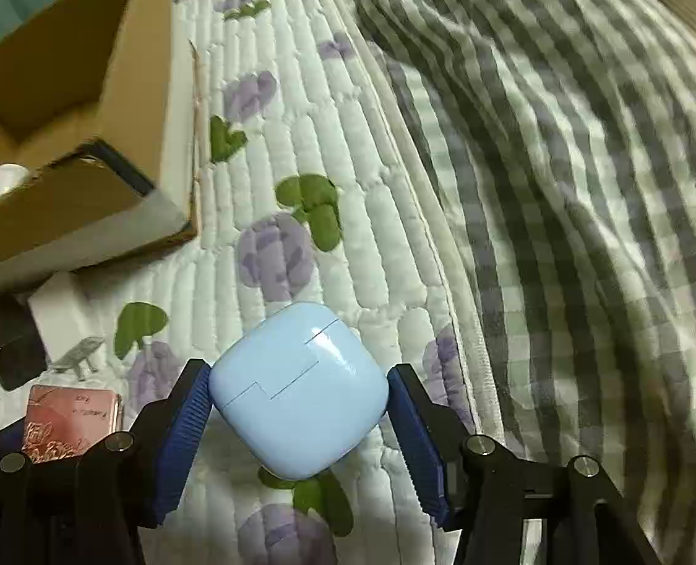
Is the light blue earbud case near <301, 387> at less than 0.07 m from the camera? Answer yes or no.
No
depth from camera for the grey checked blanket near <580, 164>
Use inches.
Roughly 5.1 in
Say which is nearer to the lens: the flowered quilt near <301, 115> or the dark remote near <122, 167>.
The dark remote
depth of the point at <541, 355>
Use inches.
Roughly 5.3 in
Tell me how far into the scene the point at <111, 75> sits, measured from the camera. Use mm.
Roughly 125 mm
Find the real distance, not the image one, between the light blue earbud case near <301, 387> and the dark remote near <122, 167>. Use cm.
Roughly 12.0 cm
